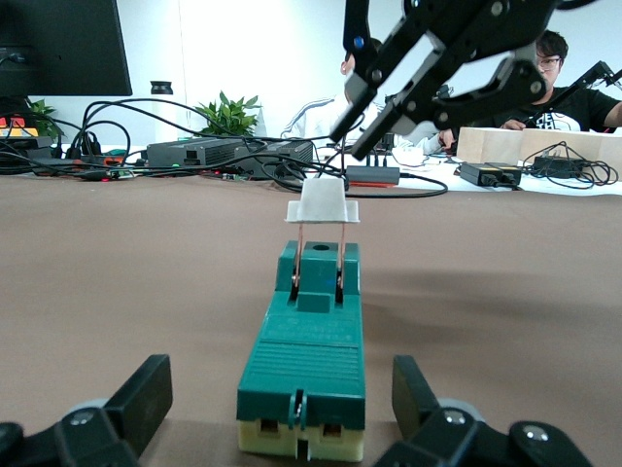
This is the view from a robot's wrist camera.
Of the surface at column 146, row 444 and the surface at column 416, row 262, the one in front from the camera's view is the surface at column 146, row 444.
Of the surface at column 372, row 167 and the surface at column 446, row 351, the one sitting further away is the surface at column 372, row 167.
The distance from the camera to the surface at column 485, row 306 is 24.2 cm.
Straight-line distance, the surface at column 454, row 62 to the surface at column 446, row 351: 16.4 cm.
